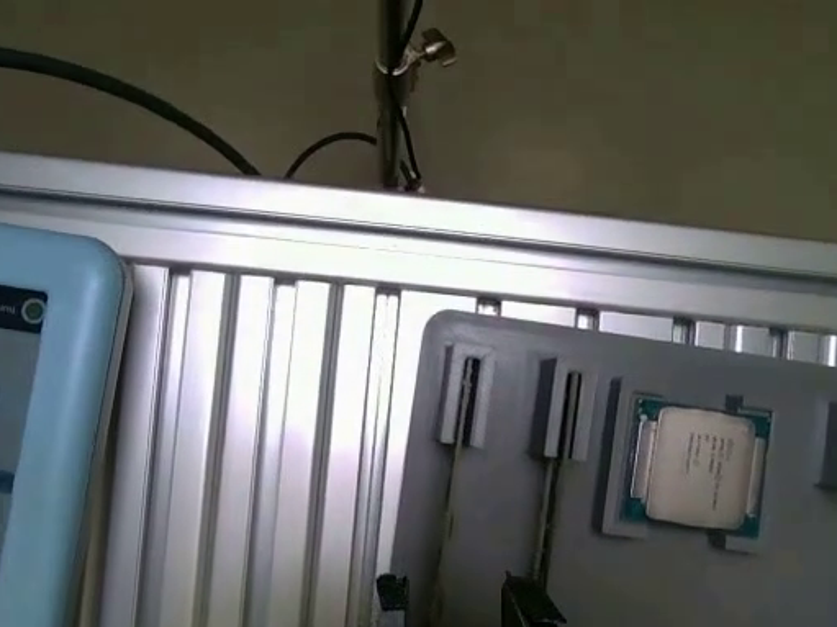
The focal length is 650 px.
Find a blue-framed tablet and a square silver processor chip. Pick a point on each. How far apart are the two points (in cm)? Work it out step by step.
Blue-framed tablet: at (4, 315), depth ≈ 20.6 cm
Square silver processor chip: at (698, 457), depth ≈ 23.4 cm
Offset across the image ≈ 24.1 cm
Depth offset = 23.4 - 20.6 = 2.8 cm
Total distance = sqrt(offset across the image^2 + depth offset^2) = sqrt(24.1^2 + 2.8^2) = 24.3 cm
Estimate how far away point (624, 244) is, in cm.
25.8
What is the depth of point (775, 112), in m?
1.167
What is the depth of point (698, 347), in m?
0.251
